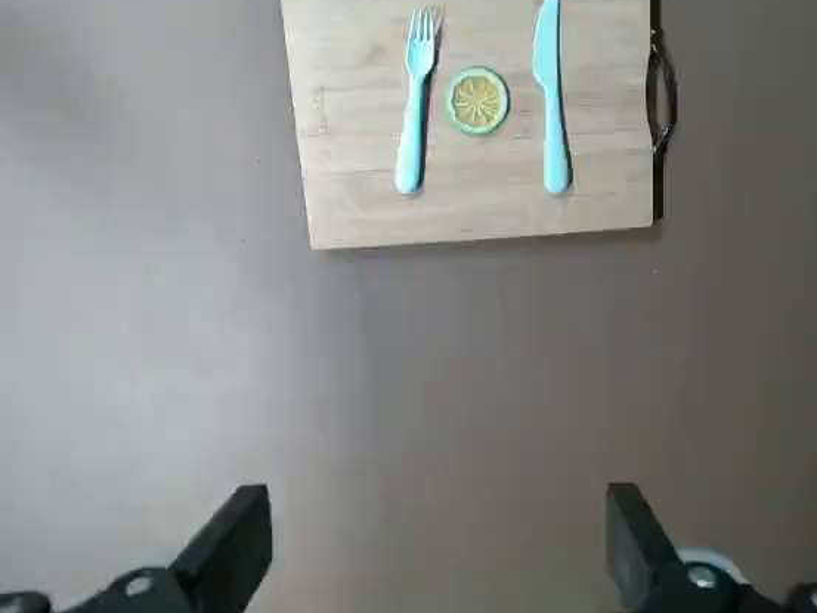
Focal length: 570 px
<question>Say the move that gets the fingers lined up with the cutting board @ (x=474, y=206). Answer in millimetres.</question>
<answer>Translate 7 mm right and 88 mm up.</answer>
<question>camera to the cutting board distance pls
Answer in millimetres.</question>
<answer>552 mm or so.</answer>
